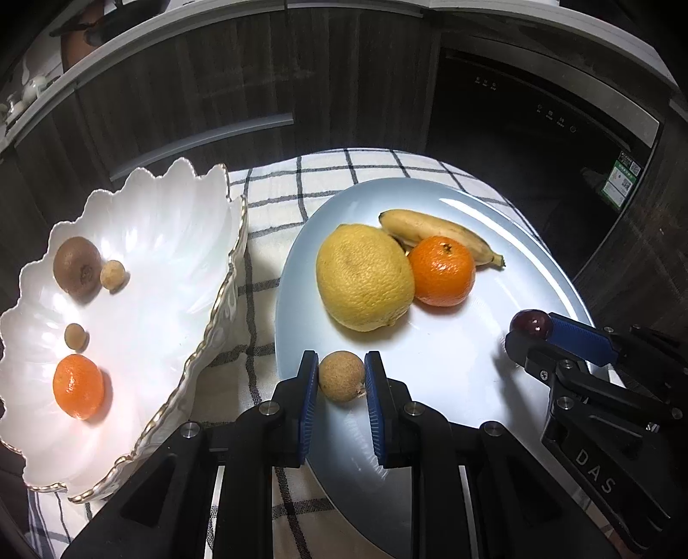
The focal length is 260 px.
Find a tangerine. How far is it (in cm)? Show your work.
Location: (443, 265)
Opposite edges: (437, 235), (449, 306)
Span in the image = sqrt((449 - 437)**2 + (306 - 235)**2) = 72 px
Actual span ~ 4.5 cm
Distance = focal length * actual span / span in the image = 260 * 4.5 / 72 = 16.2 cm
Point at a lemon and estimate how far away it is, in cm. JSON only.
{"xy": [364, 276], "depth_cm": 12.9}
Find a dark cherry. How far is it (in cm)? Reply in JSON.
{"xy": [531, 321], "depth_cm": 11.8}
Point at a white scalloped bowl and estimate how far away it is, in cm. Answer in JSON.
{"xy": [175, 229], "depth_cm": 20.9}
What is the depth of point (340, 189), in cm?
26.2
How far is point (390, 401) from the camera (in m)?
0.082
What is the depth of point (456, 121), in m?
0.547
